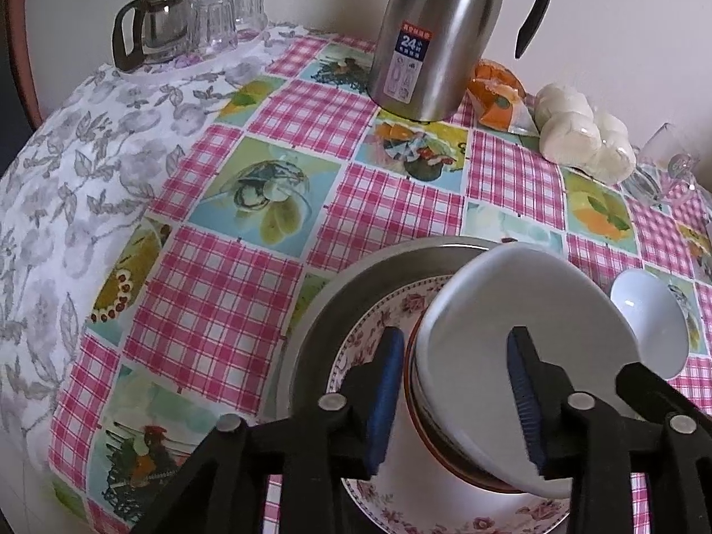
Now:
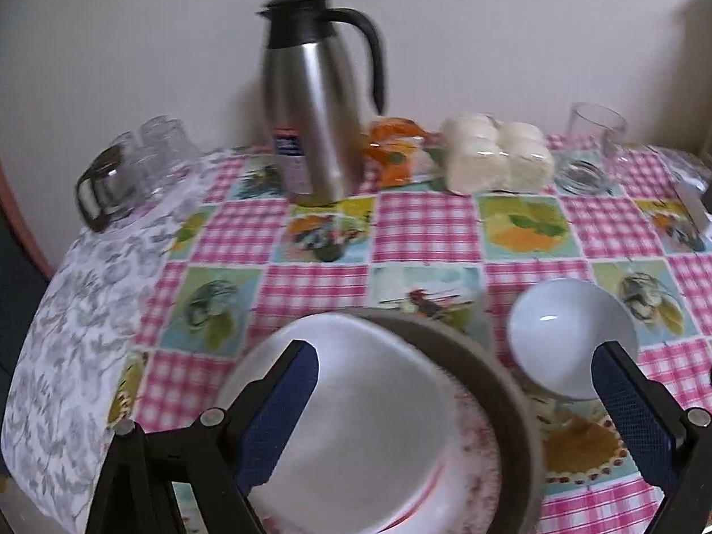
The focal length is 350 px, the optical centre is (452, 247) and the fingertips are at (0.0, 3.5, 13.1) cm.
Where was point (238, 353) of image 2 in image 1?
[303, 254]
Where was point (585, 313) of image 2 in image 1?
[650, 308]
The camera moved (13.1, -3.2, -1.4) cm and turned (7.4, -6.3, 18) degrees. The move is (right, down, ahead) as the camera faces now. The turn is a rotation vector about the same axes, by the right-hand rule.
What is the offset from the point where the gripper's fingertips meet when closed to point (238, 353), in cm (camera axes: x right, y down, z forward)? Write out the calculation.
Same point in image 1: (303, 254)
Lens distortion: too large to triangulate
Estimated depth ≈ 28.4 cm
Right of the camera ≈ -20.9 cm
Down from the camera ≈ 10.3 cm
From the fingertips = (right, down, depth) - fingertips = (-20.9, 10.3, 28.4) - (0.0, 3.5, 13.1) = (-20.9, 6.8, 15.3) cm
If I closed now, would that point be between the fingertips? no
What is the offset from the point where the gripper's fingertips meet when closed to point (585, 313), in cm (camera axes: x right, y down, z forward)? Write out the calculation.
Same point in image 1: (650, 308)
Lens distortion: too large to triangulate
Estimated depth ≈ 30.2 cm
Right of the camera ≈ 12.2 cm
Down from the camera ≈ 6.0 cm
From the fingertips = (right, down, depth) - fingertips = (12.2, 6.0, 30.2) - (0.0, 3.5, 13.1) = (12.2, 2.5, 17.1) cm
If I closed now, would that point be between the fingertips? no
